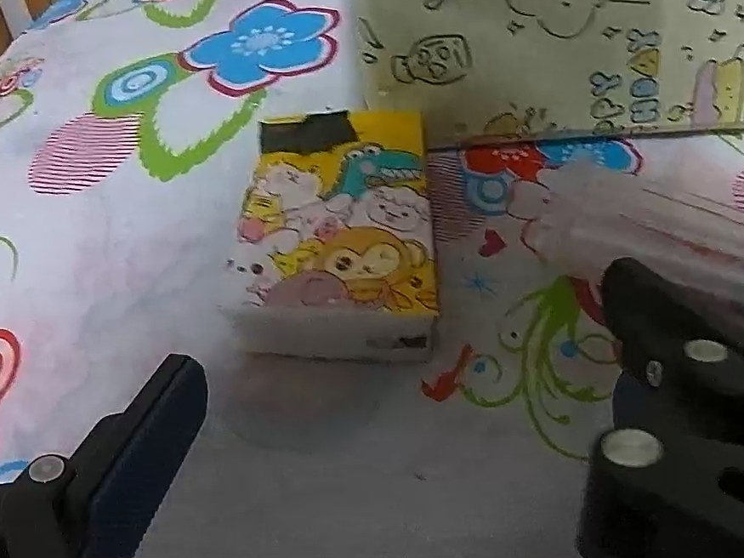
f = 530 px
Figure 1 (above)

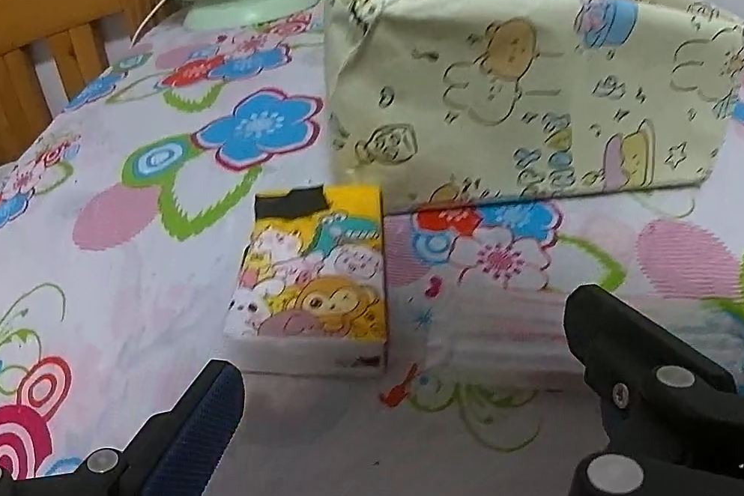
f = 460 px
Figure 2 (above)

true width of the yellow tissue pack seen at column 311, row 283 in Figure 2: 2 inches.
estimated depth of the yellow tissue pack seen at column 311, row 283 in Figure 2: 6 inches.
